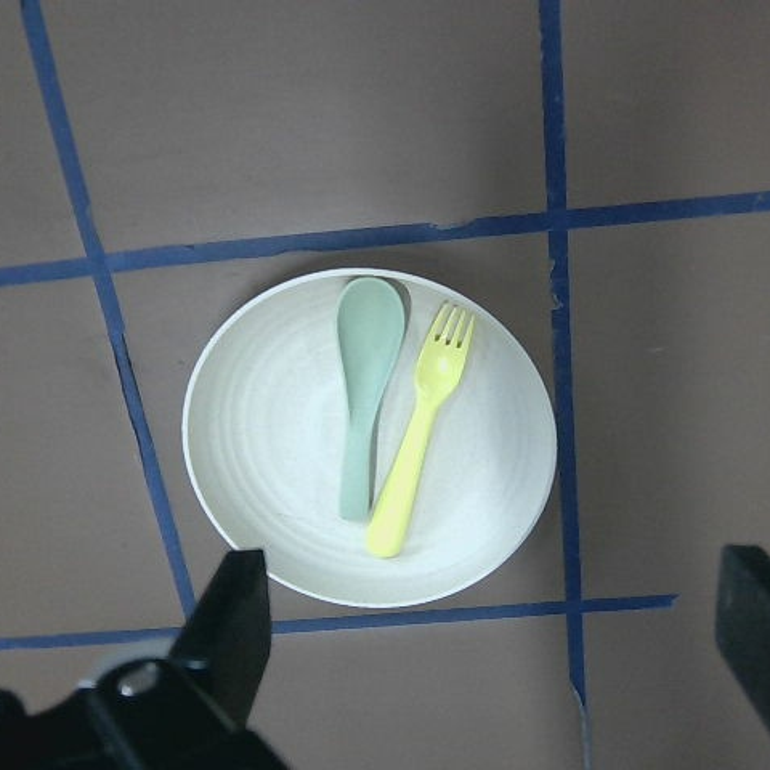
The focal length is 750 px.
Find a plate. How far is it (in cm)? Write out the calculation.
Position in the image: (267, 397)
Edge pixels: (185, 407), (554, 468)
Span in pixels = sqrt((554 - 185)**2 + (468 - 407)**2) = 374 px
Physical span ~ 19.5 cm
Distance from the camera = focal length * physical span / span in pixels = 750 * 19.5 / 374 = 39.1 cm
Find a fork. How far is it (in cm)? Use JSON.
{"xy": [445, 348], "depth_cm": 38.8}
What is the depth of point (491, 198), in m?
0.375
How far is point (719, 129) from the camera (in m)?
0.361
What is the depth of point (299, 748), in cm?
50.7
